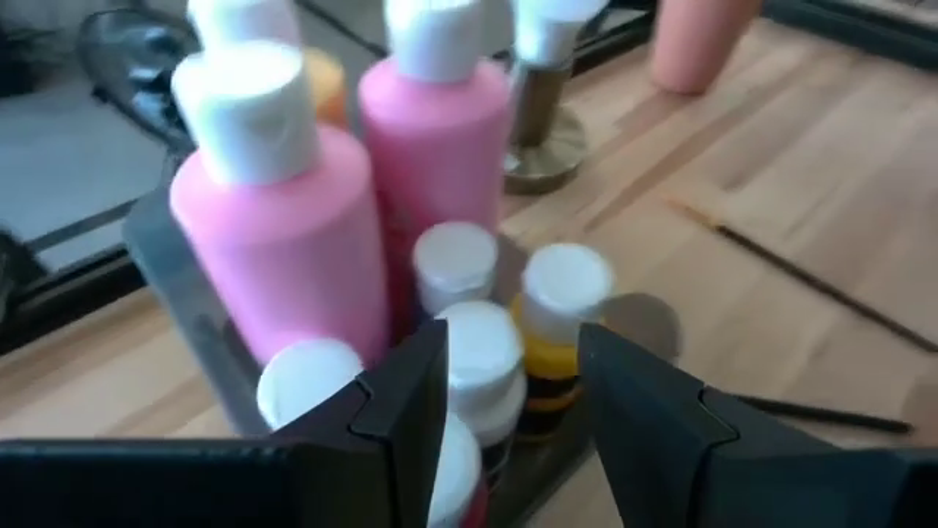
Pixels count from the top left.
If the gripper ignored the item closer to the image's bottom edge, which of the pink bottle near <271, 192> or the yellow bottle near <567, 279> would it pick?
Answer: the pink bottle
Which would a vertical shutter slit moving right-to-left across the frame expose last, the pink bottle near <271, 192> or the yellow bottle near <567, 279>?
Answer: the pink bottle
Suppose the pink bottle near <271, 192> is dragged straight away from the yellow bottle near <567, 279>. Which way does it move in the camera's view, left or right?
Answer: left
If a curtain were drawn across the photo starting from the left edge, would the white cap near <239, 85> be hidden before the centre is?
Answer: yes
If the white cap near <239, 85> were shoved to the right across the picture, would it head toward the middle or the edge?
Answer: the middle
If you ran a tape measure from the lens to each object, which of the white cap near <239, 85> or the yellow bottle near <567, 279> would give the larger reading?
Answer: the yellow bottle
